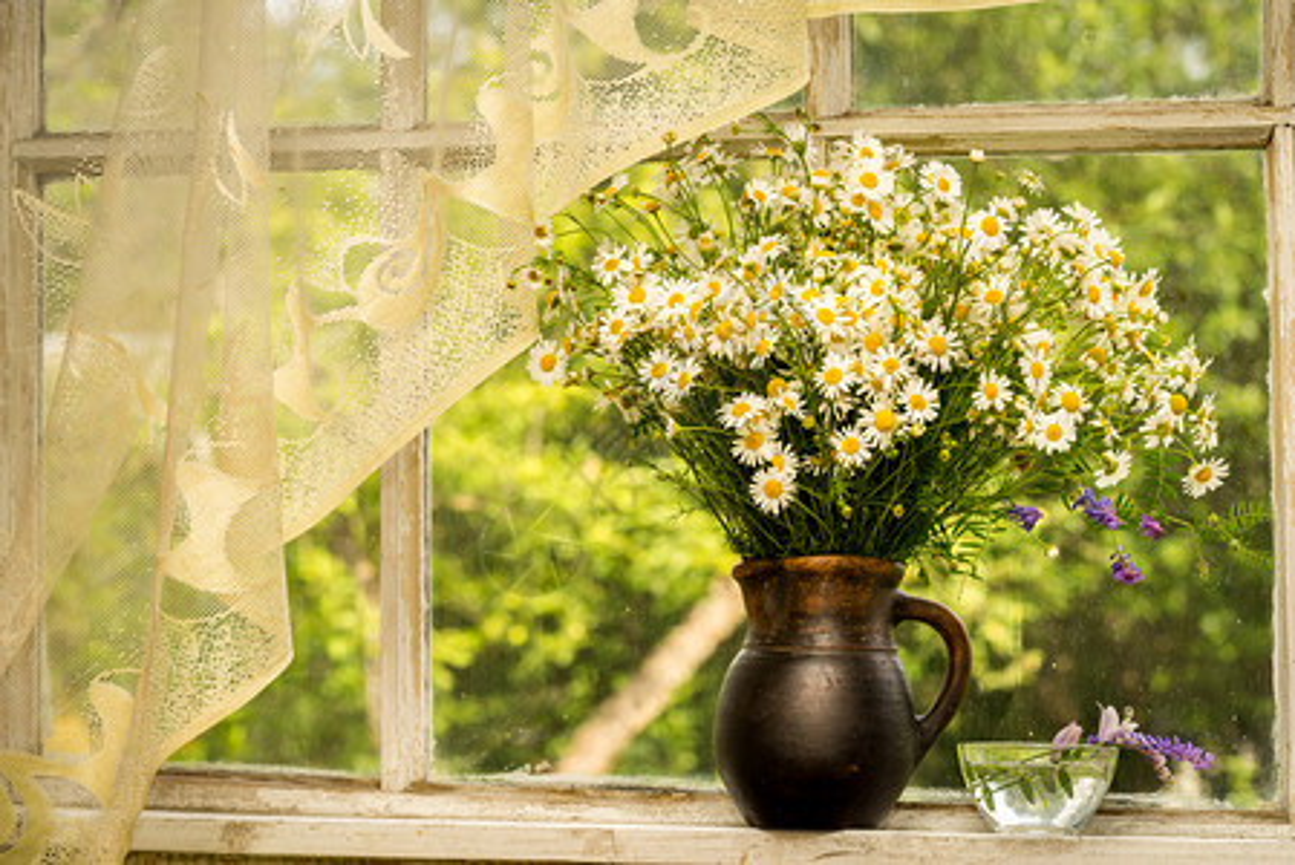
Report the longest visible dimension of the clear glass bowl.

10 centimeters

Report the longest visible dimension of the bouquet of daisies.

46 centimeters

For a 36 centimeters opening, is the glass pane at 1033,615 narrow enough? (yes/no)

no

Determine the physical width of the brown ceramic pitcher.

15 centimeters

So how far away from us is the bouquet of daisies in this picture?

145 centimeters

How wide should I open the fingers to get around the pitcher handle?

6 centimeters

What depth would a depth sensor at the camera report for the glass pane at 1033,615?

166 centimeters

